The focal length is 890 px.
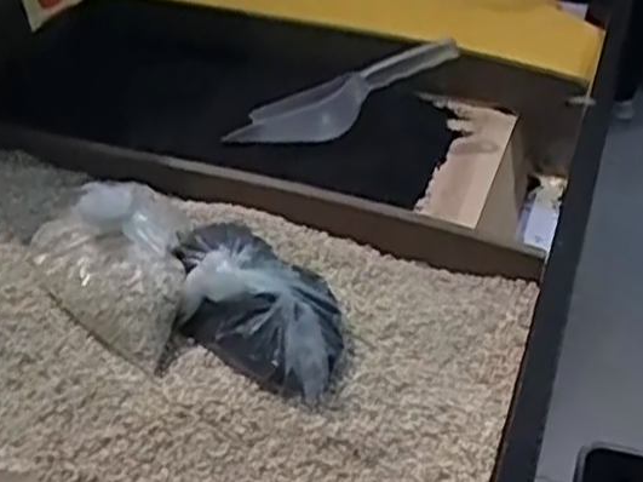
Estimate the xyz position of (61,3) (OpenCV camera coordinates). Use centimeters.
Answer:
(-30.1, -27.6, 103.4)

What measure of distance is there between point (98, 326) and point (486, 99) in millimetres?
659

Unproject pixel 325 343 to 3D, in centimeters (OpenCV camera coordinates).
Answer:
(0.3, 7.8, 68.3)

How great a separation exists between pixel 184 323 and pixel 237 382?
73 mm

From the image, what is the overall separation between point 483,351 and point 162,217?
0.32 meters

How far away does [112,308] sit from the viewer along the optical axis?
2.268 feet

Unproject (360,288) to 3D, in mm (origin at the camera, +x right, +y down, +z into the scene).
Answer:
(36, 45, 838)

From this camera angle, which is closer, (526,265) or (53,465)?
(53,465)

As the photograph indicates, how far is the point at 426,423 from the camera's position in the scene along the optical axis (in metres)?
0.71

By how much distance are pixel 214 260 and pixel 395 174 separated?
0.42 m

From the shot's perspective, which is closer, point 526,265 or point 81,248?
point 81,248

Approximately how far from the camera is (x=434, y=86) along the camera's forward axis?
118.9cm

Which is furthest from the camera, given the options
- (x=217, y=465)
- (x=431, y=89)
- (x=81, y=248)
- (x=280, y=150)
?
(x=431, y=89)

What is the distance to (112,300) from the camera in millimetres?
692

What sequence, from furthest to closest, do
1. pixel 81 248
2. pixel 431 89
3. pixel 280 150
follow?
pixel 431 89 > pixel 280 150 > pixel 81 248

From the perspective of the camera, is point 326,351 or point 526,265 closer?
point 326,351

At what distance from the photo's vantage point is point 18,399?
69.0cm

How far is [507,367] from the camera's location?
80.2 cm

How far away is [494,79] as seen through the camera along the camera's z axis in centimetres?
110.7

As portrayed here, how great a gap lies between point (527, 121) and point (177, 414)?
694 mm

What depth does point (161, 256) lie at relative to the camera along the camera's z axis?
0.71m

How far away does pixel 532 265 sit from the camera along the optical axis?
2.837 feet

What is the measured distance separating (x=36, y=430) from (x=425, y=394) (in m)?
0.31
